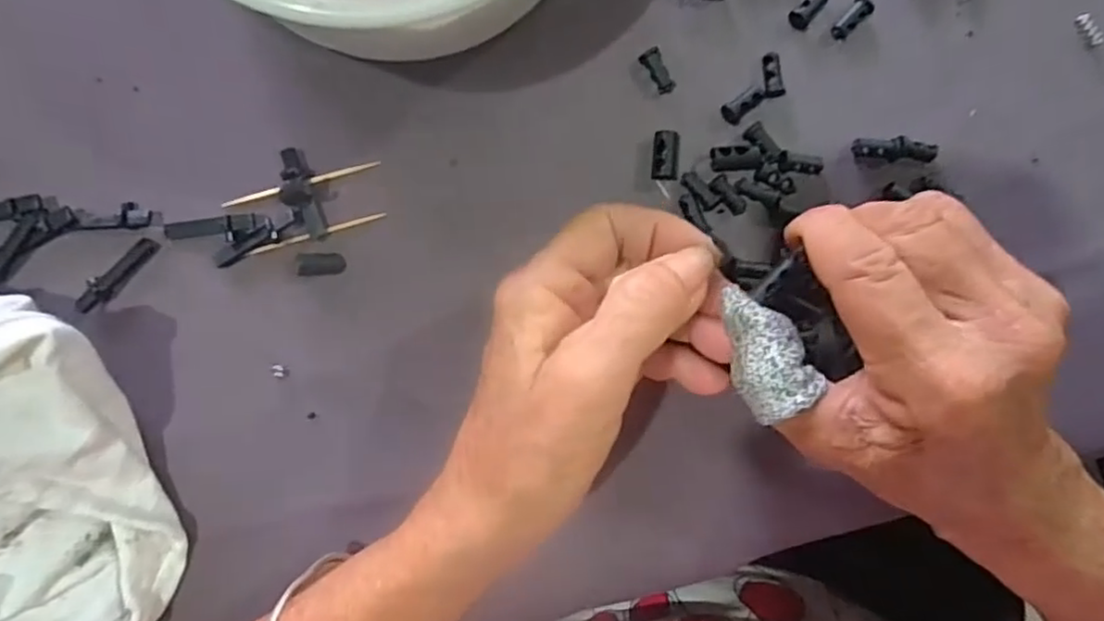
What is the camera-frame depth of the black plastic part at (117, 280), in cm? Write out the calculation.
Opposite edges: (77, 311), (150, 238)
Real span across the line of sight: about 3.9 cm
Span in the image = sqrt((150 - 77)^2 + (311 - 238)^2) = 103 px
Focal length: about 650 px
Distance from the camera = focal length * real span / span in the image = 650 * 3.9 / 103 = 24.6 cm
